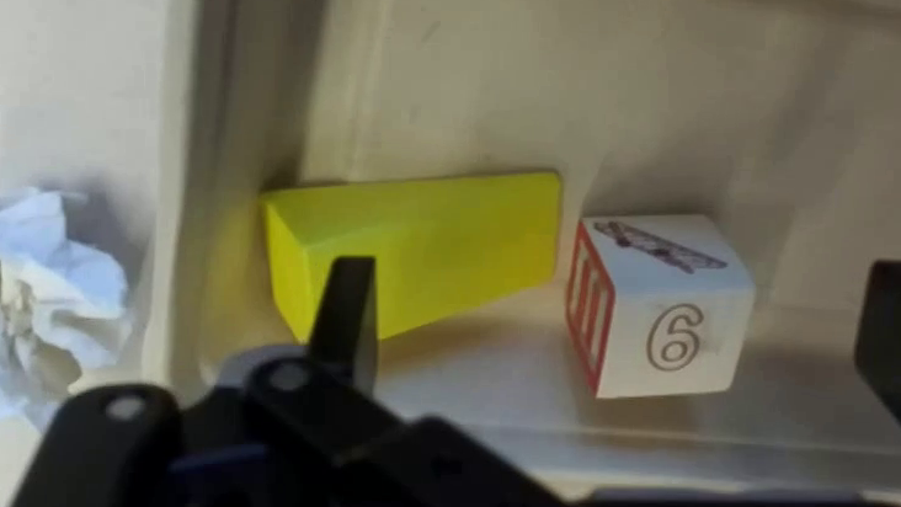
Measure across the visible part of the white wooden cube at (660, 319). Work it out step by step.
Real size ≈ 3.9 cm
Endpoints: (659, 214), (661, 395)
Size in the image = sqrt((661 - 659)^2 + (395 - 214)^2) = 181 px
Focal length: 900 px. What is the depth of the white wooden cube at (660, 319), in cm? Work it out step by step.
Distance from the camera = focal length * real size / size in the image = 900 * 3.9 / 181 = 19.4 cm
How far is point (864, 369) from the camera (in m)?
0.161
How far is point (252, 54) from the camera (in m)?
0.167
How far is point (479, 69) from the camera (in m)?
0.189
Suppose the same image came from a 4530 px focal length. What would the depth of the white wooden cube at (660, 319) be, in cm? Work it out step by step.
Distance from the camera = focal length * real size / size in the image = 4530 * 3.9 / 181 = 97.6 cm
